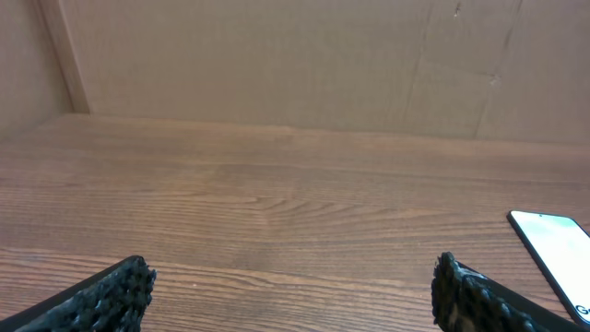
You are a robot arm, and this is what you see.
1. Give the distance from the end effector fingertips to the phone located at (x=556, y=240). (in metres) No need to be exact.
0.39 m.
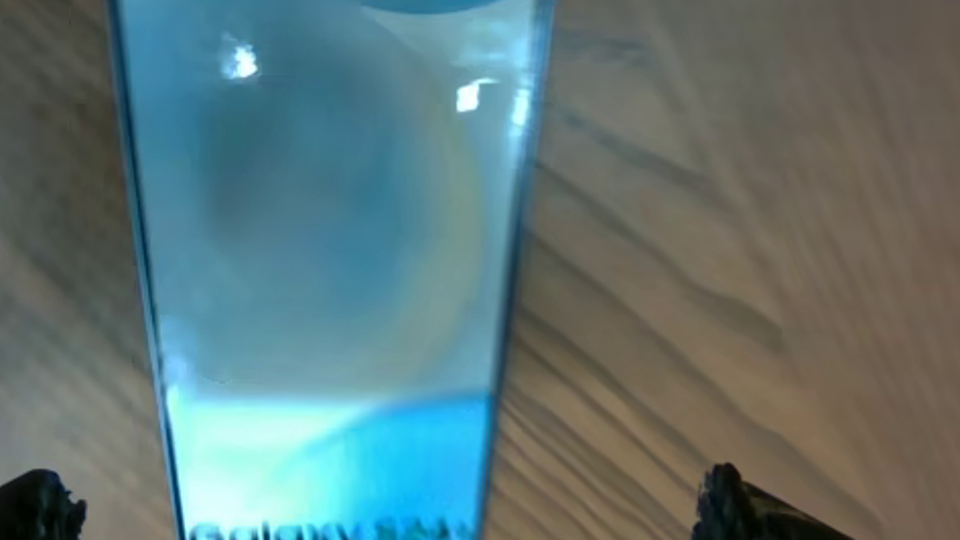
2. Give the distance from the end effector fingertips to the phone located at (x=331, y=33). (in metres) No need to be exact.
0.08 m.
